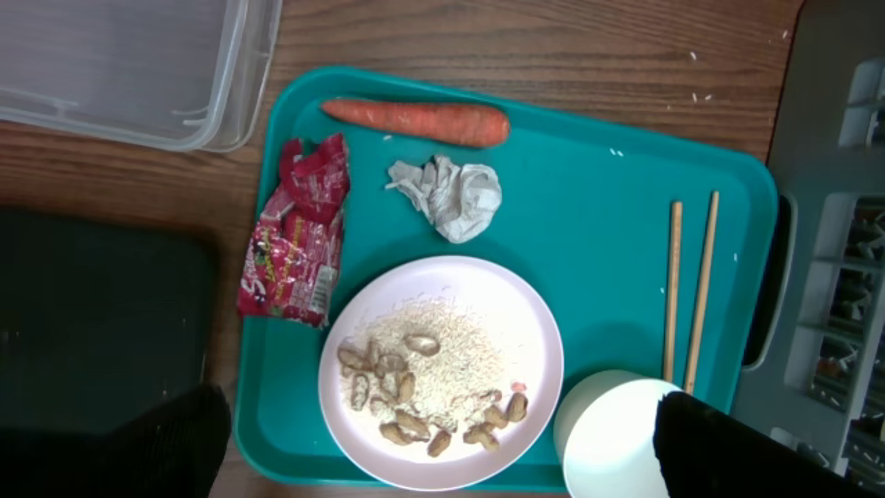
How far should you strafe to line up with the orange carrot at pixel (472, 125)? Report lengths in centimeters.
Right by 2.0 centimeters.
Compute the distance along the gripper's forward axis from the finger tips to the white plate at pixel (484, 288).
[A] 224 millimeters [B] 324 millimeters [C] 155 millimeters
[A]
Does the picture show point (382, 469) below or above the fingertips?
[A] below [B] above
[A]
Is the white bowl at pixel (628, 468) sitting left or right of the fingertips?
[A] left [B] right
[B]
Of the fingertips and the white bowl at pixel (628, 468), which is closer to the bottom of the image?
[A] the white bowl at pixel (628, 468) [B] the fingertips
[A]
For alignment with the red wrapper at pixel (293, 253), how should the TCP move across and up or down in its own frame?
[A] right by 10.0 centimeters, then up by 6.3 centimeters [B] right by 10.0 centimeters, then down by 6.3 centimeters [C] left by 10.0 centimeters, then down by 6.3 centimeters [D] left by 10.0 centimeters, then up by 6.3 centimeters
[C]
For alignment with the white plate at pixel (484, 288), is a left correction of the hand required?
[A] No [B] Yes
[A]
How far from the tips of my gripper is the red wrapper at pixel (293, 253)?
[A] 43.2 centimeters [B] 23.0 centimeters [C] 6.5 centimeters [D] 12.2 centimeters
[B]
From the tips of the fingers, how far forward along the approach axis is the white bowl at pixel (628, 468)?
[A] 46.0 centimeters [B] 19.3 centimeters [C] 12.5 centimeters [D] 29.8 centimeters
[B]
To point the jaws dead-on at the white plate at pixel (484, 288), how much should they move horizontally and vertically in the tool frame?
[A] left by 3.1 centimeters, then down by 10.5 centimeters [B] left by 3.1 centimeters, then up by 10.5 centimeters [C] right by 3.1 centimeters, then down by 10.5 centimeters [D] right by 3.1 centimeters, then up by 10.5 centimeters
[C]
